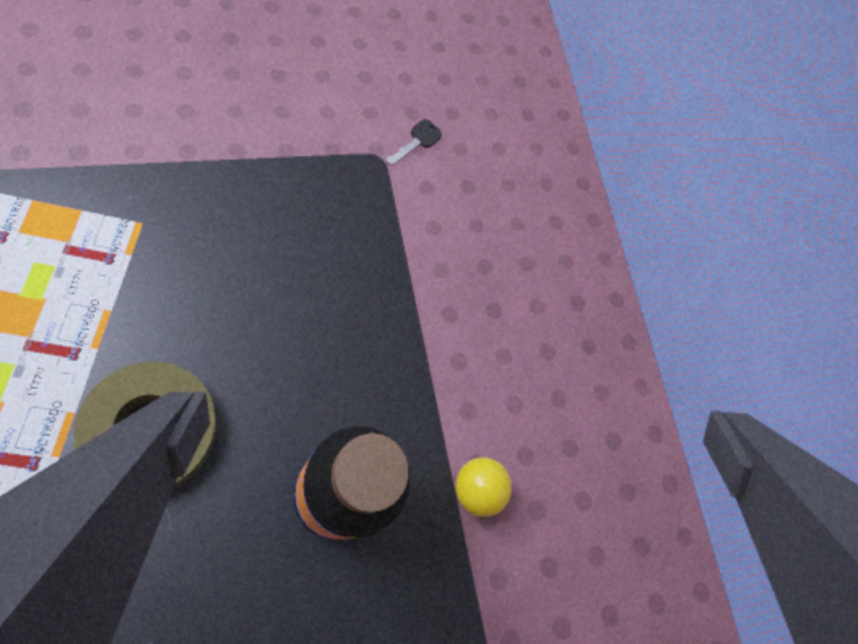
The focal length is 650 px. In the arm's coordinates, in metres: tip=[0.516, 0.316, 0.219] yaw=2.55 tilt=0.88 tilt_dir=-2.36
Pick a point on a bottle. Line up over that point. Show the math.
Bottle: pixel (356, 483)
Going straight down, the gripper lands at: (356, 480)
Gap right in the image ≈ 0.000 m
Gap up in the image ≈ -0.001 m
Image right, in the arm's axes = (cos(yaw), sin(yaw)) = (cos(2.55), sin(2.55)) = (-0.830, 0.558)
Image up, in the arm's axes = (-sin(yaw), cos(yaw)) = (-0.558, -0.830)
Move = gap right × image right + gap up × image up = 0.000 × (-0.830, 0.558) + (-0.001) × (-0.558, -0.830) = (0.001, 0.001) m
Goal = tip + move = (0.516, 0.316) + (0.001, 0.001) = (0.517, 0.317) m
Length of the move = √(0.001² + 0.001²) = 0.001 m
Lined up before the move (within 0.02 m)? 0.001 < 0.02, so yes
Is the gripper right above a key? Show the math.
Key: pixel (420, 137)
Going straight down, the gripper lands at: (356, 480)
Gap right in the image ≈ 0.041 m
Gap up in the image ≈ 0.253 m
Image right, in the arm's axes = (cos(yaw), sin(yaw)) = (cos(2.55), sin(2.55)) = (-0.830, 0.558)
Image up, in the arm's axes = (-sin(yaw), cos(yaw)) = (-0.558, -0.830)
Move = gap right × image right + gap up × image up = 0.041 × (-0.830, 0.558) + 0.253 × (-0.558, -0.830) = (-0.175, -0.187) m
Goal = tip + move = (0.516, 0.316) + (-0.175, -0.187) = (0.341, 0.129) m
Length of the move = √((-0.175)² + (-0.187)²) = 0.256 m
Lined up (within 0.02 m)? 0.256 ≥ 0.02, so no
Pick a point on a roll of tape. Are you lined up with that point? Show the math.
Roll of tape: pixel (138, 392)
Going straight down, the gripper lands at: (356, 480)
Gap right in the image ≈ -0.106 m
Gap up in the image ≈ 0.047 m
Image right, in the arm's axes = (cos(yaw), sin(yaw)) = (cos(2.55), sin(2.55)) = (-0.830, 0.558)
Image up, in the arm's axes = (-sin(yaw), cos(yaw)) = (-0.558, -0.830)
Move = gap right × image right + gap up × image up = -0.106 × (-0.830, 0.558) + 0.047 × (-0.558, -0.830) = (0.062, -0.098) m
Goal = tip + move = (0.516, 0.316) + (0.062, -0.098) = (0.578, 0.218) m
Length of the move = √(0.062² + (-0.098)²) = 0.116 m
Lined up (within 0.02 m)? 0.116 ≥ 0.02, so no
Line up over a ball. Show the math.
Ball: pixel (483, 487)
Going straight down, the gripper lands at: (356, 480)
Gap right in the image ≈ 0.083 m
Gap up in the image ≈ 0.009 m
Image right, in the arm's axes = (cos(yaw), sin(yaw)) = (cos(2.55), sin(2.55)) = (-0.830, 0.558)
Image up, in the arm's axes = (-sin(yaw), cos(yaw)) = (-0.558, -0.830)
Move = gap right × image right + gap up × image up = 0.083 × (-0.830, 0.558) + 0.009 × (-0.558, -0.830) = (-0.074, 0.039) m
Goal = tip + move = (0.516, 0.316) + (-0.074, 0.039) = (0.442, 0.355) m
Length of the move = √((-0.074)² + 0.039²) = 0.084 m
Lined up before the move (within 0.02 m)? 0.084 ≥ 0.02, so no
